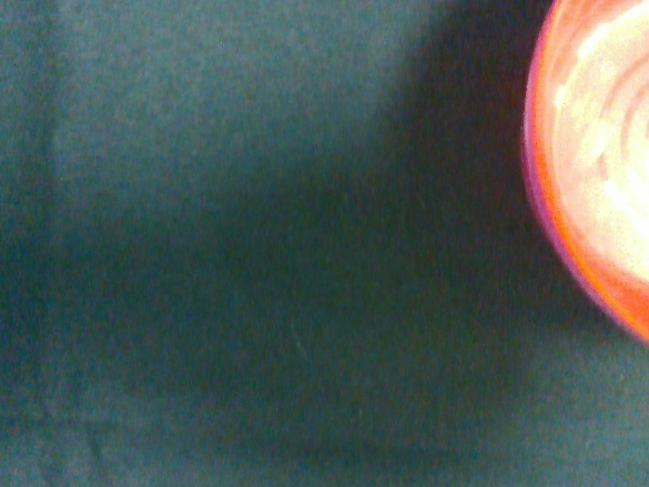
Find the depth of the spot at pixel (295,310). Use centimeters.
20.5 cm.
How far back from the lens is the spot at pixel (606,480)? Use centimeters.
20.3 cm.
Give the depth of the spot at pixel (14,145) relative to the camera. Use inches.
8.1 in.
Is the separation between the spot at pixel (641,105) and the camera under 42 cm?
Yes.
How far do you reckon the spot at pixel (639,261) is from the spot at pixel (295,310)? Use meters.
0.101 m.
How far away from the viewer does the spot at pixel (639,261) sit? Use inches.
7.7 in.
